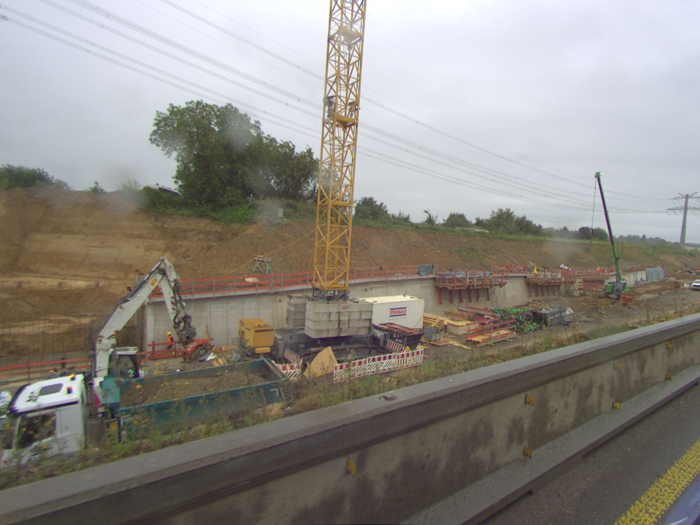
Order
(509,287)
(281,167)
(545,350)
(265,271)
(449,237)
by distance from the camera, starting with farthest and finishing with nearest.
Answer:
(281,167) → (449,237) → (509,287) → (265,271) → (545,350)

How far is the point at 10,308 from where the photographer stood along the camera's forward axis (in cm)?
3736

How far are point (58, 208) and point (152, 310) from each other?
30.1m

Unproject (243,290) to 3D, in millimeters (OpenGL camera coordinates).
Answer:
(-8379, -2145, -34989)

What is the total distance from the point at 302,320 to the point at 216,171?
36.9 m

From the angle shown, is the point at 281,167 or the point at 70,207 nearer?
the point at 70,207

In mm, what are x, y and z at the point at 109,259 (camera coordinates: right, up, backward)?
(-25464, 318, -47293)

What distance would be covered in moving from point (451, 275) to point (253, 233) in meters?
21.5

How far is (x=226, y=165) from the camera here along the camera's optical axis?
54.2 metres

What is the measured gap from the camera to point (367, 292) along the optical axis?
4280cm

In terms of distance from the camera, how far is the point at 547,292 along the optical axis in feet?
211

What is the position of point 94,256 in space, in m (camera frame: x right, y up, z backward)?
(-27.21, 0.67, -47.62)

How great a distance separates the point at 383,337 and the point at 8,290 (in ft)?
114

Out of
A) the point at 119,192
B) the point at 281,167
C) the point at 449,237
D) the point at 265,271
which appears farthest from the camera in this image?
the point at 281,167

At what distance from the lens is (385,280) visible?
146 feet

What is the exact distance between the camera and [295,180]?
6476 cm

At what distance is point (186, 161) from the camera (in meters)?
54.1

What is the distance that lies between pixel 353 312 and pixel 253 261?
1787cm

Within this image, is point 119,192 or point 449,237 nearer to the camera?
point 119,192

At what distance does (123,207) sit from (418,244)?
3670cm

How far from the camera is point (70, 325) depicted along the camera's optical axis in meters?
35.5

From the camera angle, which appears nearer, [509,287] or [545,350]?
[545,350]

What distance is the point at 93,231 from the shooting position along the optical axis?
50721 mm
